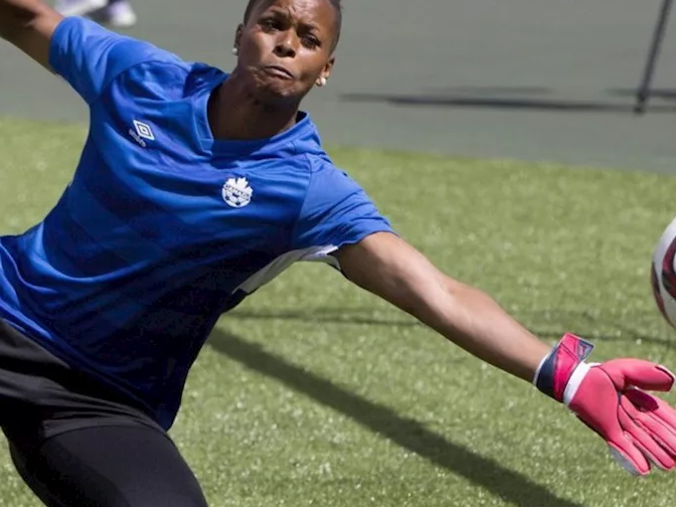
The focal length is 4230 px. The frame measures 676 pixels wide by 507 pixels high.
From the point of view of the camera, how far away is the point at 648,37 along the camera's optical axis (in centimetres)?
2987

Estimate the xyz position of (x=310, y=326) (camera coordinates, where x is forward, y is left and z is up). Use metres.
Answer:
(14.57, 0.09, -0.25)

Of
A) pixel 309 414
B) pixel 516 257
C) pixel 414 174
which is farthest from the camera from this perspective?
pixel 414 174

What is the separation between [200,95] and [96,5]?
20.9m

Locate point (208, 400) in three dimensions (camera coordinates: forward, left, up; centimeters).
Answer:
(1266, 39, -44)

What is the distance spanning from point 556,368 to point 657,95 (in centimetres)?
1712

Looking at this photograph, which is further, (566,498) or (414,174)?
(414,174)

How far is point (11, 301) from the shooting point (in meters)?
8.40

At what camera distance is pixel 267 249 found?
812 centimetres

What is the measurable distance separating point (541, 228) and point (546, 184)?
1.77 metres

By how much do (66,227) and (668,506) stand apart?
2672 millimetres

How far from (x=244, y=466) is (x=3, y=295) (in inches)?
116

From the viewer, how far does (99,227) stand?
827 centimetres

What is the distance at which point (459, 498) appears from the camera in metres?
10.8

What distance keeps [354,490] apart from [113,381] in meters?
2.61

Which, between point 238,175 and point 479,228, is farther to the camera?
point 479,228

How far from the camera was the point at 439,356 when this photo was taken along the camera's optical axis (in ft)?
45.1

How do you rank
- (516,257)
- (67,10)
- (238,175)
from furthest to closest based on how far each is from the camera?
(67,10) > (516,257) > (238,175)

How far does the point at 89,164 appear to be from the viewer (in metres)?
8.44

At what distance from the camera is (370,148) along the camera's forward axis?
69.4 ft

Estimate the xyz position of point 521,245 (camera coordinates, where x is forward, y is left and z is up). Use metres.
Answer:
(16.87, -0.73, 0.03)

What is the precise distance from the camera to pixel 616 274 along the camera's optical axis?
1583cm
